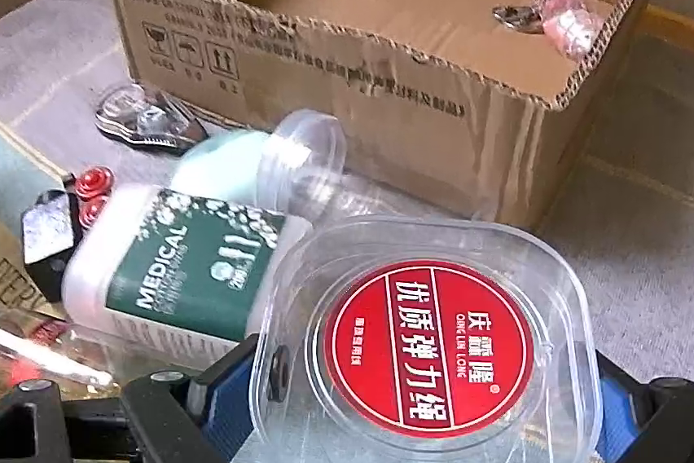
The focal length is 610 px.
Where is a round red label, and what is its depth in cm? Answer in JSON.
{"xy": [426, 346], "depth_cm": 11.5}
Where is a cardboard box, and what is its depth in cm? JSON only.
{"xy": [259, 15], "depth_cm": 25.0}
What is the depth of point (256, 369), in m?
0.107
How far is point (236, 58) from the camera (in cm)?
27.5
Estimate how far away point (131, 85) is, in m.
0.320
